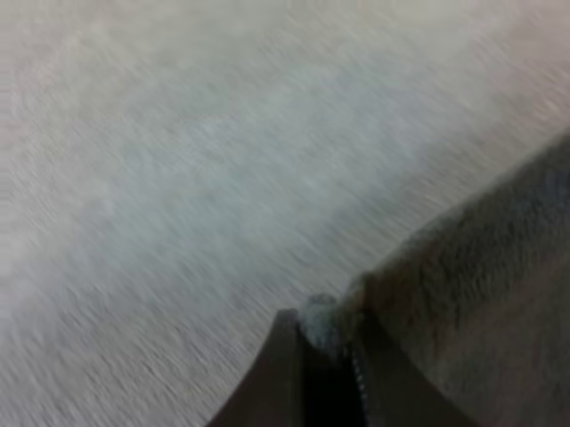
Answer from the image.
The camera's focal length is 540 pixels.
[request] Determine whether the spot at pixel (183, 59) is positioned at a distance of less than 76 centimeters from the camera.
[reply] Yes
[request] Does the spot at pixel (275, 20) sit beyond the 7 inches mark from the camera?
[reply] Yes
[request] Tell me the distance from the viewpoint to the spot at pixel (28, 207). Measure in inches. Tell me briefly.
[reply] The spot at pixel (28, 207) lies at roughly 11.6 inches from the camera.
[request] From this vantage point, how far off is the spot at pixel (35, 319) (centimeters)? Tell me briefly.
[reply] Looking through the camera, the spot at pixel (35, 319) is about 27.6 centimeters away.
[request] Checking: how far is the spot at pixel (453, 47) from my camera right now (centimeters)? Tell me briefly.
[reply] The estimated depth of the spot at pixel (453, 47) from the camera is 35.4 centimeters.
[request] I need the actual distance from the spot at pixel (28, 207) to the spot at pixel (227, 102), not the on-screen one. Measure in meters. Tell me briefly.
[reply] The distance from the spot at pixel (28, 207) to the spot at pixel (227, 102) is 0.126 meters.
